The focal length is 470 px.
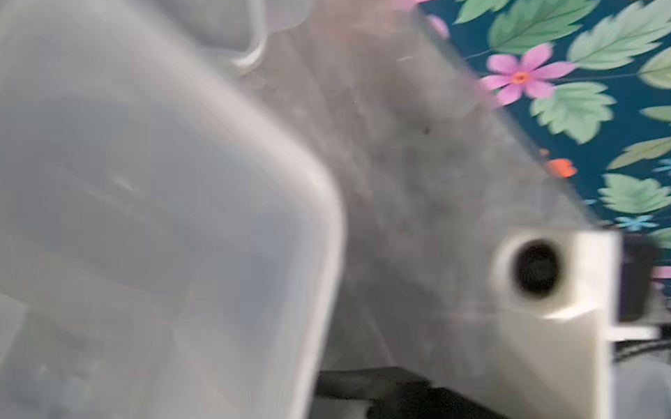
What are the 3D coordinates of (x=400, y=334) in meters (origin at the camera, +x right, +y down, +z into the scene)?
(0.037, 0.073, 0.306)

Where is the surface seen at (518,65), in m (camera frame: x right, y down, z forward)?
(0.129, -0.099, 0.428)

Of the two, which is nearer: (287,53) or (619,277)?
(619,277)

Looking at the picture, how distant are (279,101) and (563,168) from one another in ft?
1.199

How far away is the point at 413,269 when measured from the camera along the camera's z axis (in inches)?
12.73

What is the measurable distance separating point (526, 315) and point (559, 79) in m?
0.284

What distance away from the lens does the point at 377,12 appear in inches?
12.68

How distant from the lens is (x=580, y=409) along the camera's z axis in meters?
0.184

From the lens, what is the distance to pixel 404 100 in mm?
337

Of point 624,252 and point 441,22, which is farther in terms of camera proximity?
point 441,22

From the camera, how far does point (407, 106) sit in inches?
13.30

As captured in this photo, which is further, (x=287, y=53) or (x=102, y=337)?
(x=287, y=53)

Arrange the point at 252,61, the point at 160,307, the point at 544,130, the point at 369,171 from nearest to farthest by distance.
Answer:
1. the point at 160,307
2. the point at 252,61
3. the point at 369,171
4. the point at 544,130

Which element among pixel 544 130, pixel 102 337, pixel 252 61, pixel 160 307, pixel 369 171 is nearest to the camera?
pixel 102 337

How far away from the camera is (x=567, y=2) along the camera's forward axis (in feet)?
1.246

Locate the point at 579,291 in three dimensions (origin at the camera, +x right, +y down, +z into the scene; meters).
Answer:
(0.079, 0.028, 0.189)

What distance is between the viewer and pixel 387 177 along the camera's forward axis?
31.4 cm

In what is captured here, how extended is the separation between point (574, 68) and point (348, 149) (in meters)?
0.221

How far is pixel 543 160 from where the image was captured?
502mm

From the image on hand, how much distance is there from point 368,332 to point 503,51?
24.2 centimetres

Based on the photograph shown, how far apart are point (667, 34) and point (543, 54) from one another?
65mm

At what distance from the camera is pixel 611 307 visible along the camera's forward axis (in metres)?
0.192

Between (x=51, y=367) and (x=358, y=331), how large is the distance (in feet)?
0.571
